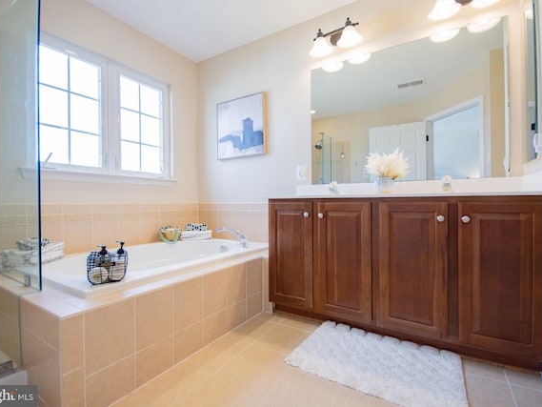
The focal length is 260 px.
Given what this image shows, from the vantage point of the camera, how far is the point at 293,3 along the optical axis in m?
2.07

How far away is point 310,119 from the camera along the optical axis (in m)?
2.26

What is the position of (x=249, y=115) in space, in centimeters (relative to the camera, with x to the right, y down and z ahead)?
(-21, -85, 258)

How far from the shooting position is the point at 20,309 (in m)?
1.20

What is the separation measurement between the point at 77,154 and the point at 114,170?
11.2 inches

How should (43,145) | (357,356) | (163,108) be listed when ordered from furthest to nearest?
(163,108) > (43,145) > (357,356)

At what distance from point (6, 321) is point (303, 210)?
165 centimetres

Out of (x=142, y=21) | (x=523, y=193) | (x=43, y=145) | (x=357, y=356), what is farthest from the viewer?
(x=142, y=21)

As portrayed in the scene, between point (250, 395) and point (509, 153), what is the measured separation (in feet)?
6.40

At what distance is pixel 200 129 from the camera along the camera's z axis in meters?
2.98

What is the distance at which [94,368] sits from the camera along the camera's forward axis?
1064 millimetres

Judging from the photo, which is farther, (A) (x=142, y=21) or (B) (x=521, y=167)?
(A) (x=142, y=21)

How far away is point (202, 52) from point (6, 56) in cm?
162

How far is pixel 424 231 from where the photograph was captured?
4.58 feet

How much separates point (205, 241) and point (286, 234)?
1.08 metres

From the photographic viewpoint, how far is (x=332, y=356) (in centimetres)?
141

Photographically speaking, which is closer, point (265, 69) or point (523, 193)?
point (523, 193)

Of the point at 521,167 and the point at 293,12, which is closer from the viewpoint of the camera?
the point at 521,167

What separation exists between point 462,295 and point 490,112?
116cm

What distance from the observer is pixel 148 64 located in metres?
2.53

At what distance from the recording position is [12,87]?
5.14 feet

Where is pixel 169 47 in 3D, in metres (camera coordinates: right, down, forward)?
(-1.02, -1.58, 2.69)

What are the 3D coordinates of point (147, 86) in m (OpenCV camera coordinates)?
(-1.20, -1.14, 2.60)
